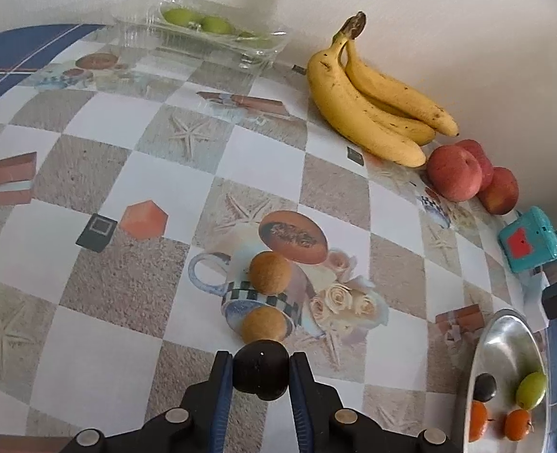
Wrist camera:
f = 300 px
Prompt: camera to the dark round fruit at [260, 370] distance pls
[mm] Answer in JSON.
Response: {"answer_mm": 112}

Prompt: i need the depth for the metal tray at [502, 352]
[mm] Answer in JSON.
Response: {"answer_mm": 246}

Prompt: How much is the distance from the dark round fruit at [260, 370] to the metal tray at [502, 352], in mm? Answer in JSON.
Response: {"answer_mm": 311}

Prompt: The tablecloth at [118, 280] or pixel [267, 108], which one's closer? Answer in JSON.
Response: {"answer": "tablecloth at [118, 280]"}

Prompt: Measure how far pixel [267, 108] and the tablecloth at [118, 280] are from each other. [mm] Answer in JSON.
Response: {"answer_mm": 220}

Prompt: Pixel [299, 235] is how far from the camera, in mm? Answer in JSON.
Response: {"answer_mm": 214}

